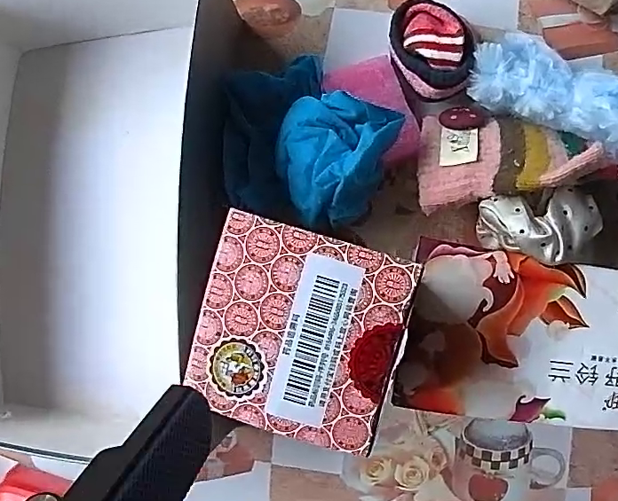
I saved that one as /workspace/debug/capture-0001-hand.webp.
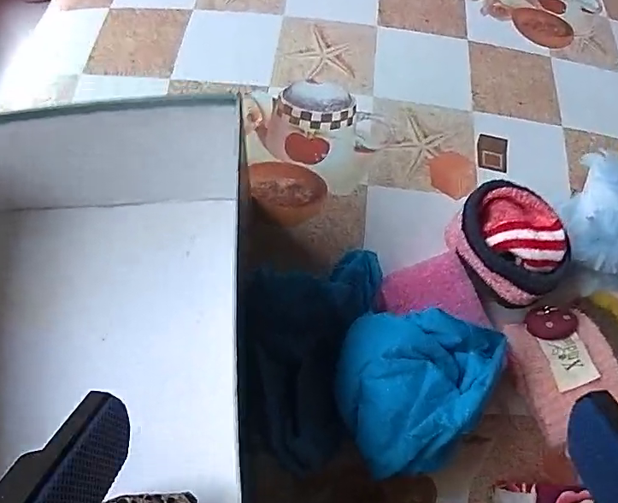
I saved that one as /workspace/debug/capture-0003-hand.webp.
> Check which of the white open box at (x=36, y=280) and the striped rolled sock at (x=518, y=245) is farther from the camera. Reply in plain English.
Looking at the white open box at (x=36, y=280) and the striped rolled sock at (x=518, y=245), the one further back is the white open box.
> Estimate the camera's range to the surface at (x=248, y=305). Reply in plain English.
The distance between the camera and the surface at (x=248, y=305) comes out to 233 mm.
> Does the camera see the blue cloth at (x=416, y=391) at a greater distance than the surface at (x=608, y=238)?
No.
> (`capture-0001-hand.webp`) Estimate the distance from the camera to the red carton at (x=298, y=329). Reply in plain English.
The z-distance from the camera to the red carton at (x=298, y=329) is 198 mm.
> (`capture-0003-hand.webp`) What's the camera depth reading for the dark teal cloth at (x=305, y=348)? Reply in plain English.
The camera sees the dark teal cloth at (x=305, y=348) at a depth of 230 mm.
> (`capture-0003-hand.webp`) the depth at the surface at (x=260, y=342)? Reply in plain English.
Relative to the camera, the surface at (x=260, y=342) sits at a depth of 229 mm.
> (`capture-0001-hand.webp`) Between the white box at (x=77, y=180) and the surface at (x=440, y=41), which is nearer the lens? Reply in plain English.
From the camera's viewpoint, the closer of the surface at (x=440, y=41) and the white box at (x=77, y=180) is the surface at (x=440, y=41).
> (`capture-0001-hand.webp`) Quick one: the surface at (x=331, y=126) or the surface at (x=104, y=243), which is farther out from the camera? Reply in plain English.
Given the surface at (x=104, y=243) and the surface at (x=331, y=126), the farther one from the lens is the surface at (x=104, y=243).
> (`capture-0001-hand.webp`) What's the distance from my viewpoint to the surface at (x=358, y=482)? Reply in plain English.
The distance from the camera to the surface at (x=358, y=482) is 330 mm.
